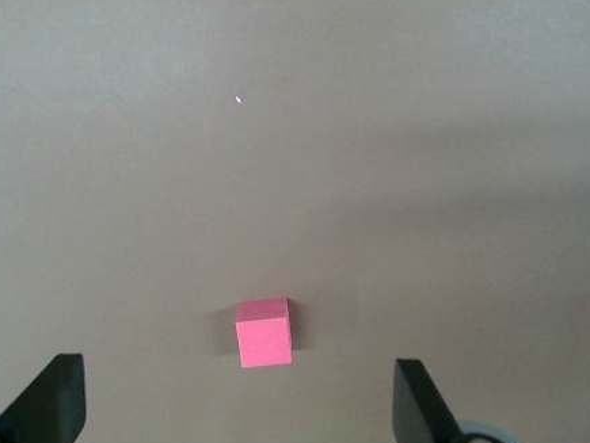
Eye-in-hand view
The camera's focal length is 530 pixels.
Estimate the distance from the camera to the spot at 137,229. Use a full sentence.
The spot at 137,229 is at a depth of 64.6 cm.
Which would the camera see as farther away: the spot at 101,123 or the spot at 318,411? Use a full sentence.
For the spot at 101,123 versus the spot at 318,411, the deeper object is the spot at 318,411.
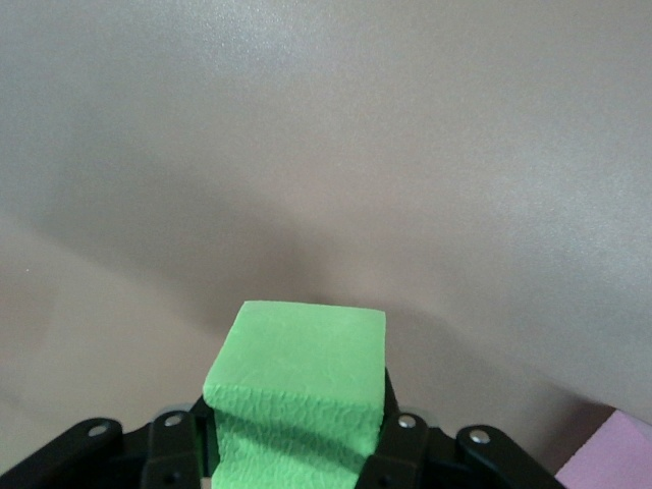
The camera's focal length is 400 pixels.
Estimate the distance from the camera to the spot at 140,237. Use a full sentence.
The spot at 140,237 is at a depth of 23.2 cm.
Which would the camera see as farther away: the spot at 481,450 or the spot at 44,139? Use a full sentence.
For the spot at 481,450 versus the spot at 44,139, the deeper object is the spot at 44,139.
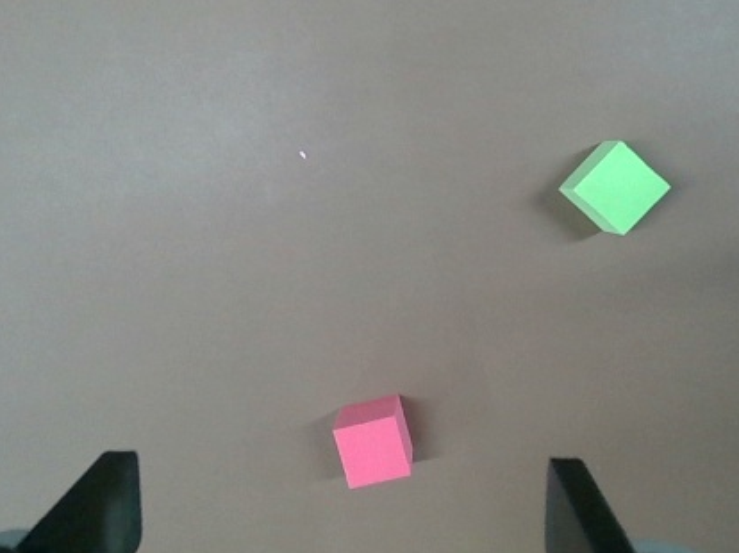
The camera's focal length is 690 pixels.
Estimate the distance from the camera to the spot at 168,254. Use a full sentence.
The spot at 168,254 is at a depth of 68.9 cm.
